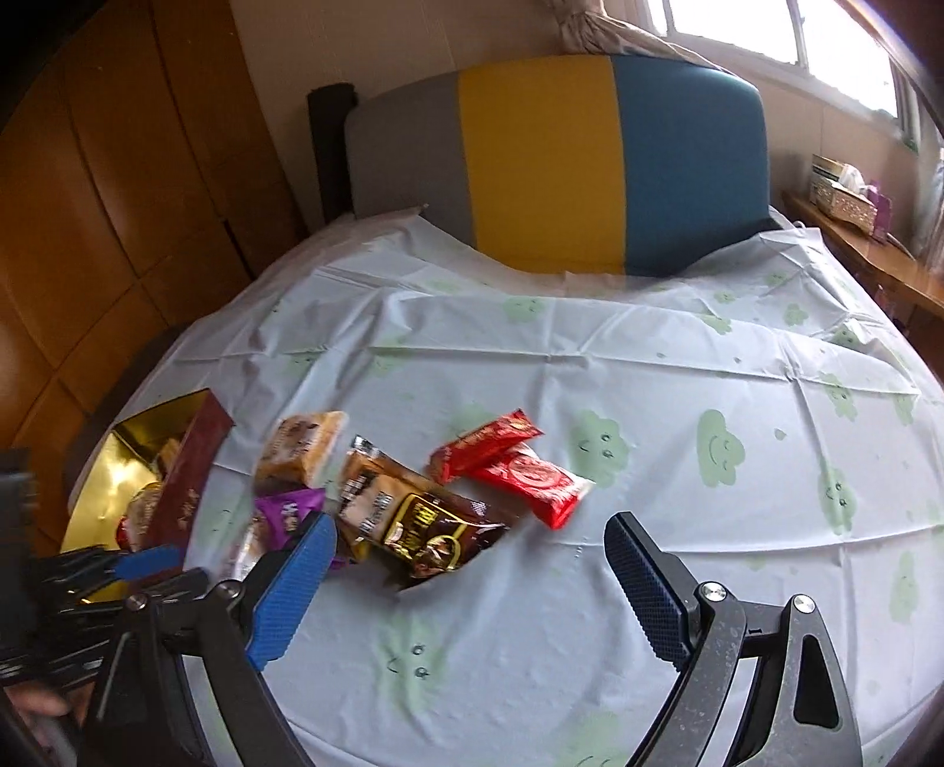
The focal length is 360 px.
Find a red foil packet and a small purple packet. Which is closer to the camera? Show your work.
Red foil packet: pixel (493, 438), depth ≈ 24.3 cm
Small purple packet: pixel (283, 510), depth ≈ 22.0 cm
Compare the depths: 22.0 < 24.3
Closer: small purple packet
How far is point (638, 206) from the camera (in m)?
0.66
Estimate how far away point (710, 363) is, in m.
0.28
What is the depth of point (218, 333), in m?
0.53
